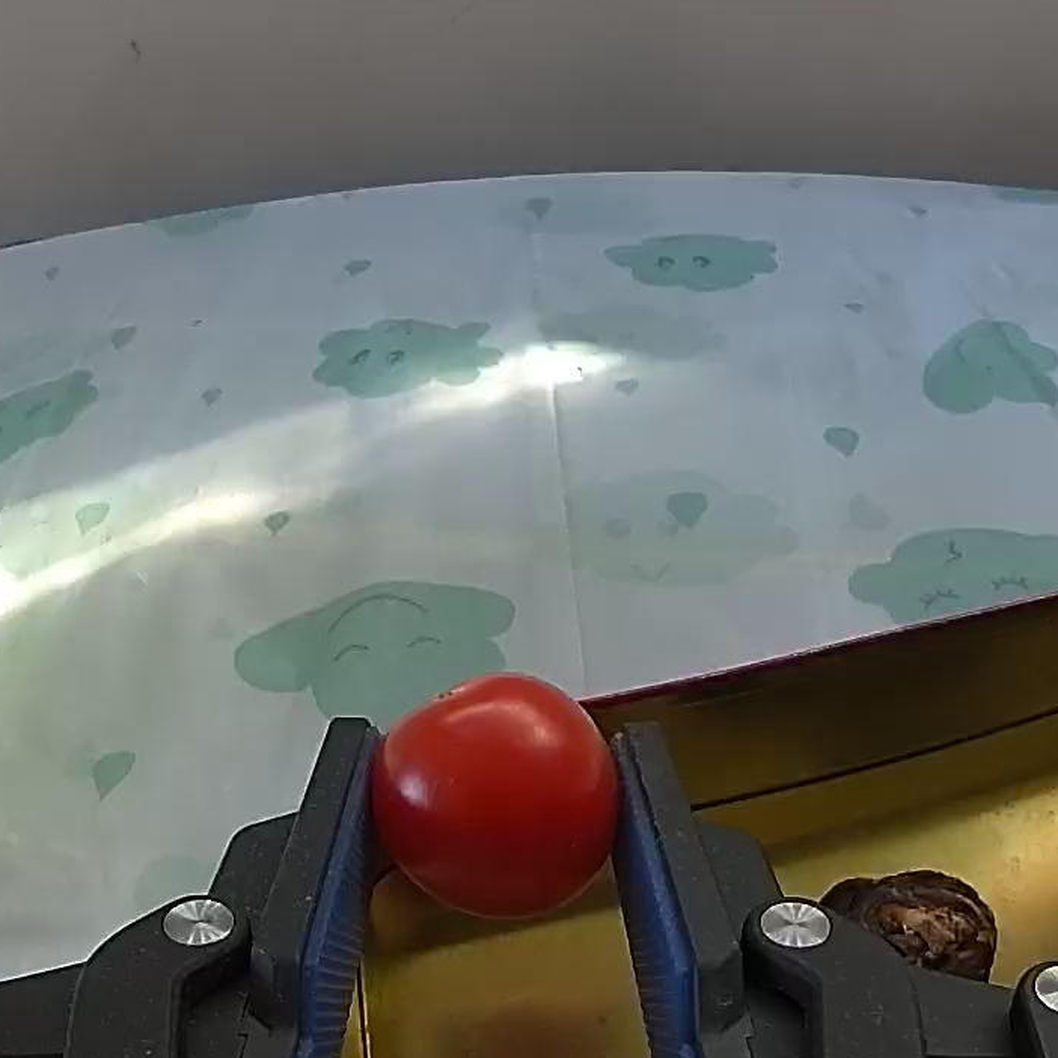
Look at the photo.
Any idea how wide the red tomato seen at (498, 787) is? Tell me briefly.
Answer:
The real width of the red tomato seen at (498, 787) is roughly 29 mm.
